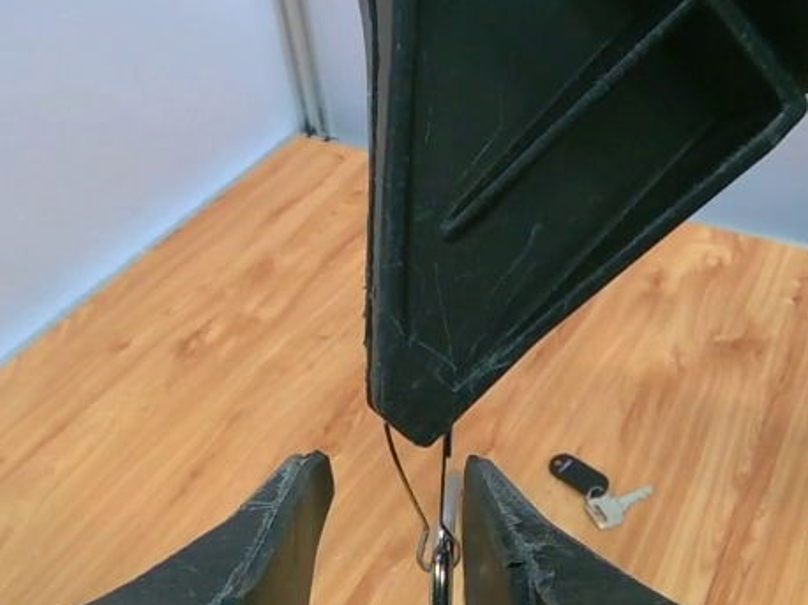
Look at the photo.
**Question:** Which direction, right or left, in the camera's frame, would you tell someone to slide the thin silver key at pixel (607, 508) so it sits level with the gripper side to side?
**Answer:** left

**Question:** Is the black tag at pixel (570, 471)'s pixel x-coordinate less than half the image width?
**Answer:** no

